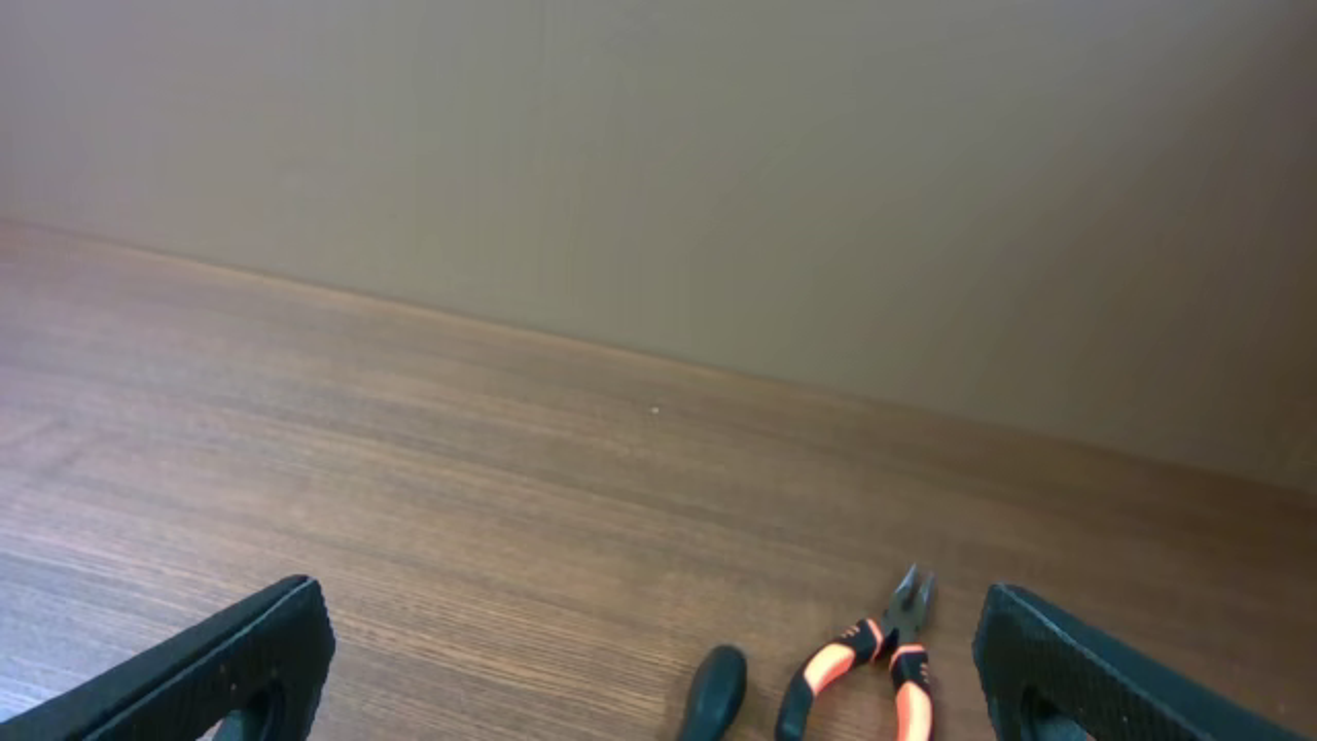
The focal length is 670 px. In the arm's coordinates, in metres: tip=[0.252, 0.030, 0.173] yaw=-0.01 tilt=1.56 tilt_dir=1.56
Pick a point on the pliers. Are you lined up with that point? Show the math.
Pliers: at (861, 659)
Spot straight below the gripper: below the image
Offset right in the image ≈ 0.131 m
Offset up in the image ≈ 0.166 m
Image right, in the arm's axes = (cos(yaw), sin(yaw)) = (cos(-0.01), sin(-0.01)) = (1.000, -0.010)
Image up, in the arm's axes = (-sin(yaw), cos(yaw)) = (0.010, 1.000)
Move = offset right × image right + offset up × image up = 0.131 × (1.000, -0.010) + 0.166 × (0.010, 1.000) = (0.133, 0.165) m
Goal = tip + move = (0.252, 0.030) + (0.133, 0.165) = (0.385, 0.195) m
Distance to move = √(0.133² + 0.165²) = 0.212 m
Lined up (within 0.02 m)? 0.212 ≥ 0.02, so no
